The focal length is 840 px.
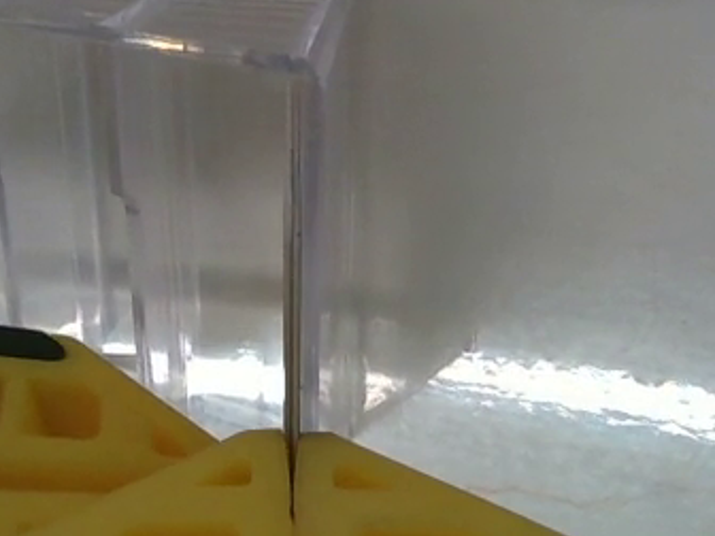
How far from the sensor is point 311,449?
0.09 meters

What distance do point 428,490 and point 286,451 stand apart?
0.051 ft

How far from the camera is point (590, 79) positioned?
14.0cm

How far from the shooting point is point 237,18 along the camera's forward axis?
158 mm

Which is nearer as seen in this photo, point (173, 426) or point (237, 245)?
point (173, 426)

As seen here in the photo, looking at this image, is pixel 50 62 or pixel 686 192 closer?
pixel 686 192

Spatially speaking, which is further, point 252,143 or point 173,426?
point 252,143

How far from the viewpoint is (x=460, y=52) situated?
145 mm

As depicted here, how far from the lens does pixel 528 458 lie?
175 millimetres

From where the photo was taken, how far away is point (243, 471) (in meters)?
0.08

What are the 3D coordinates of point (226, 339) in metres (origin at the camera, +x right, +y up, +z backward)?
(-0.030, -0.016, -0.189)

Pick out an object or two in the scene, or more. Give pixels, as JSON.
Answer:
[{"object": "clear plastic box", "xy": [120, 154]}]

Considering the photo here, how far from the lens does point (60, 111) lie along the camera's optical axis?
180 mm

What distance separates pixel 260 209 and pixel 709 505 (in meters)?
0.10

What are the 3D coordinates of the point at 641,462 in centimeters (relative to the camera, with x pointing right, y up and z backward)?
(5.3, -3.6, -16.6)

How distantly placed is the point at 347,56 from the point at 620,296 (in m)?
0.07

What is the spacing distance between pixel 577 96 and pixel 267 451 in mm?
86

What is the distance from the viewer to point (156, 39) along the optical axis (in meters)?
0.16
